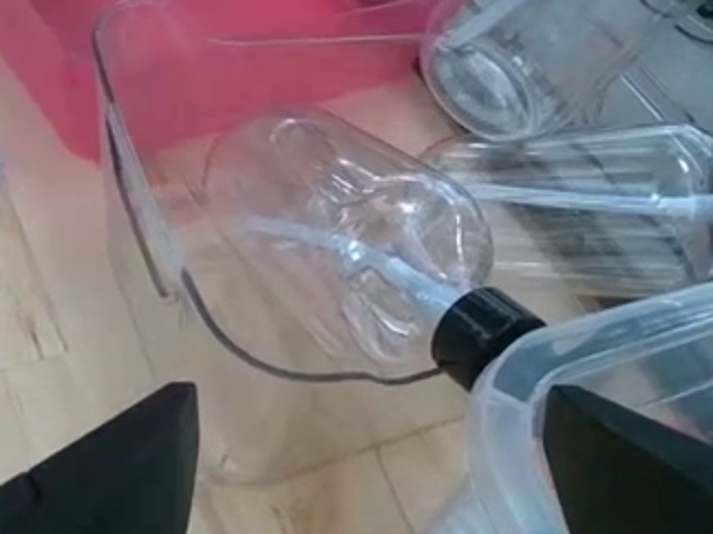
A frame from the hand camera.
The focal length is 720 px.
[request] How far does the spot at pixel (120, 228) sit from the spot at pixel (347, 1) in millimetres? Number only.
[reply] 279
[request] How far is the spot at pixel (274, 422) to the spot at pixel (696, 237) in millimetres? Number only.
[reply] 190
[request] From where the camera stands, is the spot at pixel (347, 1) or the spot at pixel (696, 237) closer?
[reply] spot at pixel (696, 237)
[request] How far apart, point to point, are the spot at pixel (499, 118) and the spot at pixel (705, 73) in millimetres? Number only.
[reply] 2603
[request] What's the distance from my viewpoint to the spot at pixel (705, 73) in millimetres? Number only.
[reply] 2699
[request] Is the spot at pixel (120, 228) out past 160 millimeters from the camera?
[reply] Yes
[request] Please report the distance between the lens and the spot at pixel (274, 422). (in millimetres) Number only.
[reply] 294
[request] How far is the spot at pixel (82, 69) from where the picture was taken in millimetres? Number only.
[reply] 306
